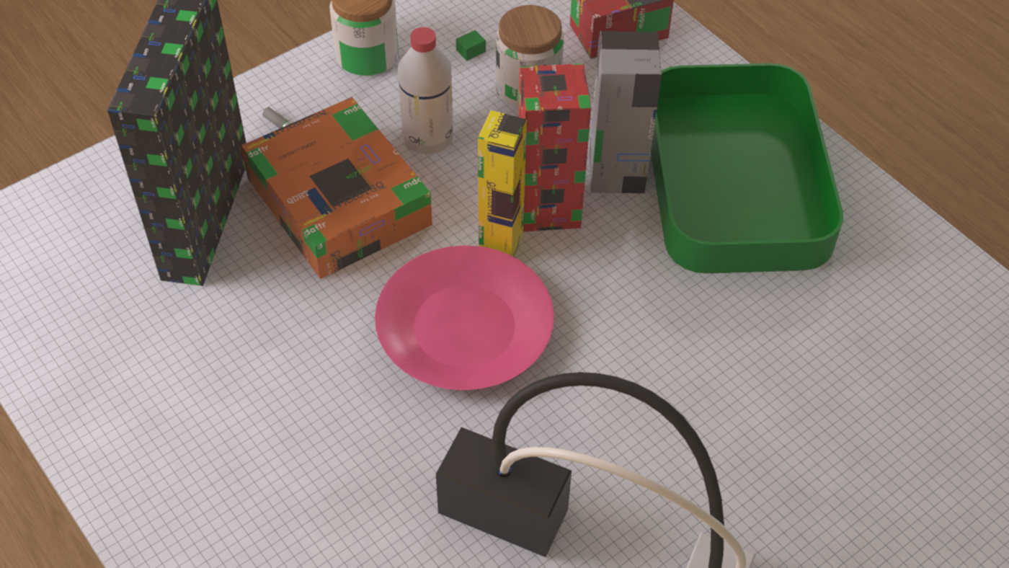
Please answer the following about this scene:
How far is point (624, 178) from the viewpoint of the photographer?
5.405ft

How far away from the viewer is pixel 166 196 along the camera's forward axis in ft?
4.765

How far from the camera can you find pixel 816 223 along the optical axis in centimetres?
163.9

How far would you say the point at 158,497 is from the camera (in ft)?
4.621

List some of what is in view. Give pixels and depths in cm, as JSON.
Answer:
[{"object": "bottle", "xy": [426, 94], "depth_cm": 162.4}]

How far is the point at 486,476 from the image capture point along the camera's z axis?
1.329m

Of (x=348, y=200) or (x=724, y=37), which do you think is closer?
(x=348, y=200)

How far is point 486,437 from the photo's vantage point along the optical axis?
4.449ft

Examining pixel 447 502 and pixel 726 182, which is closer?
pixel 447 502

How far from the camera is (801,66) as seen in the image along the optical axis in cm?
291.9

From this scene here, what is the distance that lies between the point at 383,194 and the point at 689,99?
1.458 ft

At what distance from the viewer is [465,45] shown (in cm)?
179.7

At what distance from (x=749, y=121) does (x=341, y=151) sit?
52.5cm

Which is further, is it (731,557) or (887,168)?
(887,168)

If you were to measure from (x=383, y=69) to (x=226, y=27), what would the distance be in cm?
130.4

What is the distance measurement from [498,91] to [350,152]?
24.0 centimetres

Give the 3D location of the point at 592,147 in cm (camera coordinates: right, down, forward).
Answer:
(10.7, -16.7, 165.5)

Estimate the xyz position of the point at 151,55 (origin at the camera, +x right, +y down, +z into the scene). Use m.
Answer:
(-0.365, -0.236, 1.404)
